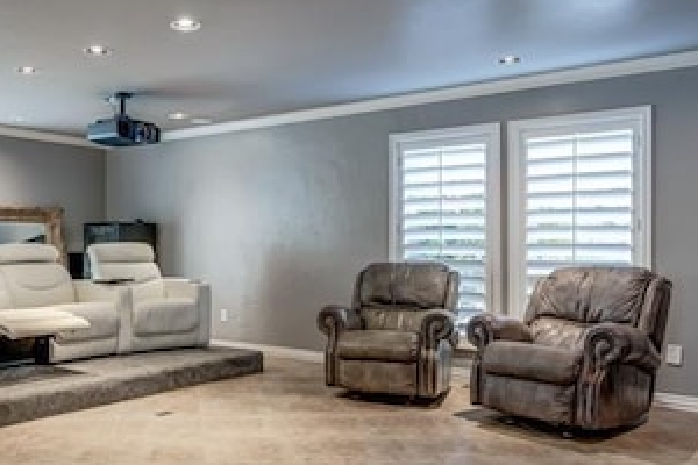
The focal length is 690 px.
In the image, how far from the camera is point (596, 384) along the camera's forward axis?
400 cm

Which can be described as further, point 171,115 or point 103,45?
point 171,115

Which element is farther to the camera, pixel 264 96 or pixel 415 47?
pixel 264 96

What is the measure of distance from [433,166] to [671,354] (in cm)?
216

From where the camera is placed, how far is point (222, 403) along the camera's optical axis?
465cm

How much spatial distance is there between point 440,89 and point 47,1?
336 centimetres

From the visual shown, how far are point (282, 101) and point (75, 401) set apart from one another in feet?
10.2

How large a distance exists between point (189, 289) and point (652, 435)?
11.9 feet

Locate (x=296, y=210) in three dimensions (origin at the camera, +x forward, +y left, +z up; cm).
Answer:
(667, 54, 21)

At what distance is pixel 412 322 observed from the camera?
515cm

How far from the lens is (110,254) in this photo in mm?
6085

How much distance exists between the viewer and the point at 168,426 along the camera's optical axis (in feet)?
13.1

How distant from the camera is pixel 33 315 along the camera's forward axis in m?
4.75

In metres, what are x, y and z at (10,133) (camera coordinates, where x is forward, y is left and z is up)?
(6.70, 3.54, 1.04)

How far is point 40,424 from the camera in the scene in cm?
390

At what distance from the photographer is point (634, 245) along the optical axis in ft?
16.9

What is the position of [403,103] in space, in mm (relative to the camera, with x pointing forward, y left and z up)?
(6073, -411, 1093)

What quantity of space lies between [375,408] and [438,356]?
542 mm

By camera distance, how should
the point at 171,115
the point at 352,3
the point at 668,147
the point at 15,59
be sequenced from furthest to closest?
the point at 171,115 > the point at 668,147 > the point at 15,59 > the point at 352,3

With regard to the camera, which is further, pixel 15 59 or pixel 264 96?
pixel 264 96

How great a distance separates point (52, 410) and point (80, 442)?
661 millimetres

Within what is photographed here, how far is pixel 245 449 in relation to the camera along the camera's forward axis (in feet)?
11.9

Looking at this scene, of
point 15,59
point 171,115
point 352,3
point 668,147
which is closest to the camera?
point 352,3
